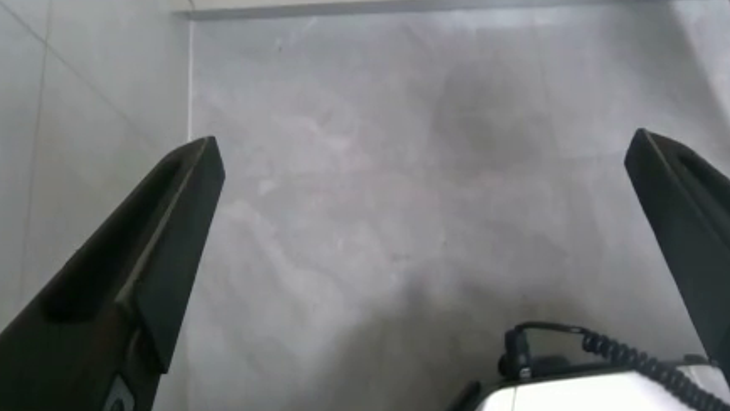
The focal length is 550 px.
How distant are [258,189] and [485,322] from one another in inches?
14.75

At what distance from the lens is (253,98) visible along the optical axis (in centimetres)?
83.6

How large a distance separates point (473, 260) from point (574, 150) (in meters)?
0.240

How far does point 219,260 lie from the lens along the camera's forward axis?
780 millimetres

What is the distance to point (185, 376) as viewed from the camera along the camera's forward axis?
2.421 feet

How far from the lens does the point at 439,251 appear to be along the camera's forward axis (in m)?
0.791

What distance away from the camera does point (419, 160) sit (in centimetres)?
82.4

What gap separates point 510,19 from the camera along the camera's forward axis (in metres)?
0.894

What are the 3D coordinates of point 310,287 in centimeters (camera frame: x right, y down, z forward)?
(-7.5, 11.2, 77.4)

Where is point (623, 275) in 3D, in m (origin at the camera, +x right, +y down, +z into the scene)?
(0.379, 0.102, 0.793)

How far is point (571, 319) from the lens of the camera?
776mm

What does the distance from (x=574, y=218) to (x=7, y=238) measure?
27.63 inches

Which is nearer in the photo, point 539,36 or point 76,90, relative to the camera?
point 76,90

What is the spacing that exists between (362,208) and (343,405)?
26.8 cm

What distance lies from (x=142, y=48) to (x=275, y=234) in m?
0.300

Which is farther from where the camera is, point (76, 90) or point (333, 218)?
point (333, 218)

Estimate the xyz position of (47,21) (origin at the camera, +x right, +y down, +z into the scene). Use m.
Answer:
(-0.263, -0.153, 0.457)

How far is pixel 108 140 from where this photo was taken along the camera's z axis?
1.849 feet

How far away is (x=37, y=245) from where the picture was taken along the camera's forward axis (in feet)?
1.433

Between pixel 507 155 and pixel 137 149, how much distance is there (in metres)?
0.517
